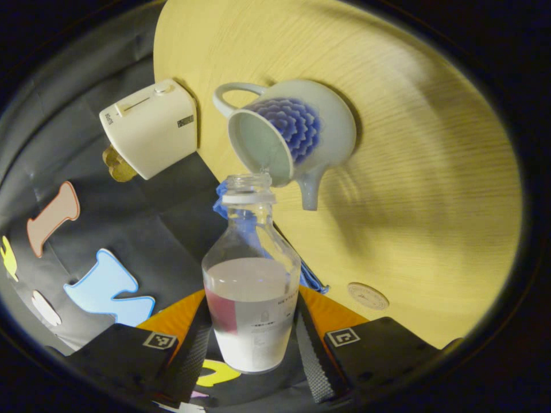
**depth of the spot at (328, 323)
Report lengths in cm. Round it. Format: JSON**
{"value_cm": 8}

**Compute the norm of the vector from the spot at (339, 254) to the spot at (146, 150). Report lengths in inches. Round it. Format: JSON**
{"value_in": 16}

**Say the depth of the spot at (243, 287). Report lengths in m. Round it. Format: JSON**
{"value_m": 0.08}

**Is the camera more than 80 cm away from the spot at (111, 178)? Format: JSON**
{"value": false}

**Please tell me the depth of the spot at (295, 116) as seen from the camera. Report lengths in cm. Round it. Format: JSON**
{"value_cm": 9}

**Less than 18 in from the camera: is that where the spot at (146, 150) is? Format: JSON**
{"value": true}

